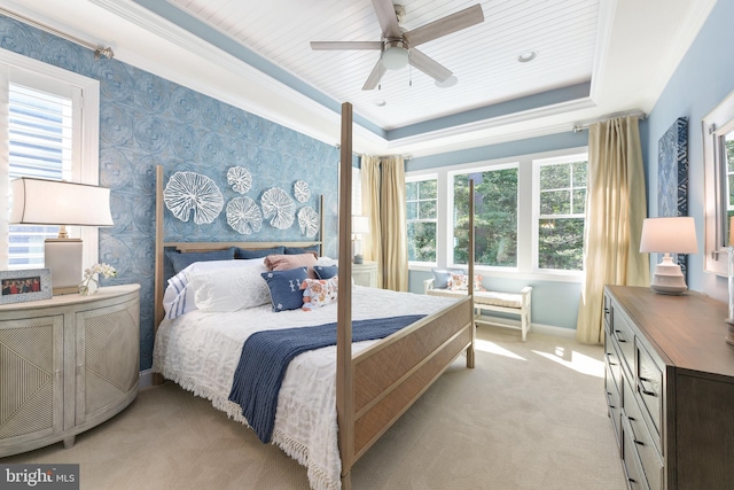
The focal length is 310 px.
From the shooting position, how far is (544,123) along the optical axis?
374 centimetres

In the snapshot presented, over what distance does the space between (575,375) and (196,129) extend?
4185 millimetres

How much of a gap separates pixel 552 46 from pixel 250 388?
11.6 feet

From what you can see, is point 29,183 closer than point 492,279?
Yes

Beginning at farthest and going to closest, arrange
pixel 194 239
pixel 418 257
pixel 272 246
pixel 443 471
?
pixel 418 257
pixel 272 246
pixel 194 239
pixel 443 471

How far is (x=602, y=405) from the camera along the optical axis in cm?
235

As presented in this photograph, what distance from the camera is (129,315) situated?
83.4 inches

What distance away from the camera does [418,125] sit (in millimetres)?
4535

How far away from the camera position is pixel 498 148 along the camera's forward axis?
4.43 meters

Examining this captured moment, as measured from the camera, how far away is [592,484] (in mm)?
1586

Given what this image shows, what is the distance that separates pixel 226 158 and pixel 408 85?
209 cm

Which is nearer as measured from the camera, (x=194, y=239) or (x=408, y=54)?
(x=408, y=54)

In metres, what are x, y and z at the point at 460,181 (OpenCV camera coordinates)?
(1.48, -1.00, 4.91)

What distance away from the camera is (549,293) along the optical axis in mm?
4066

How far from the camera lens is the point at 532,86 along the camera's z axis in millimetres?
3441

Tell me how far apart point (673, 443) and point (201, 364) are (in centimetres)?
235

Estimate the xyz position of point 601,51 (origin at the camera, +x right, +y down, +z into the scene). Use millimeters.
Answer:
(1796, -1484, 2375)

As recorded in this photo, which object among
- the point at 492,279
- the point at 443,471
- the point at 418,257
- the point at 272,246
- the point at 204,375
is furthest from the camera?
the point at 418,257

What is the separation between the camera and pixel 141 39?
2.24m

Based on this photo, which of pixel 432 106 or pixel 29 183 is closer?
pixel 29 183

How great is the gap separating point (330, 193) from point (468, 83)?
7.26 feet

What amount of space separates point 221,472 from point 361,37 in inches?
126

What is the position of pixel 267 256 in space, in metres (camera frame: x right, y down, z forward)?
(-0.99, 0.11, 3.10)
